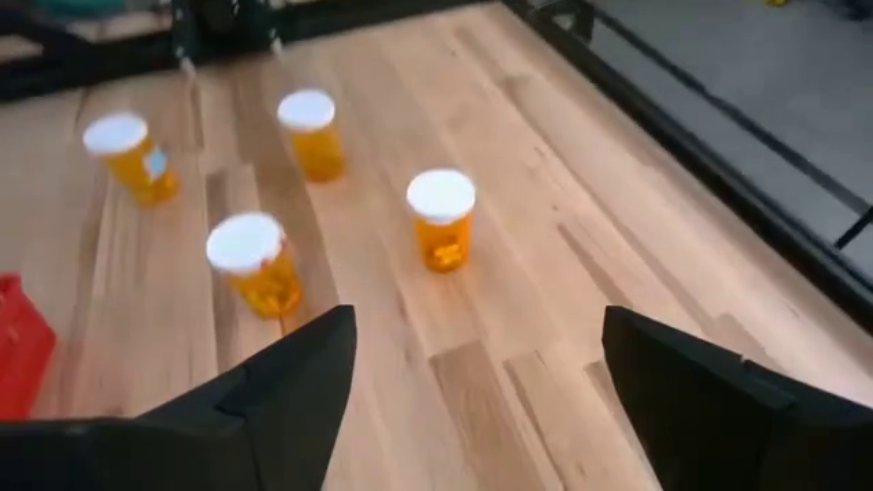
- In this image, how far are the gripper's fingertips from the round white cap at pixel column 307, row 108?
- 30.6 cm
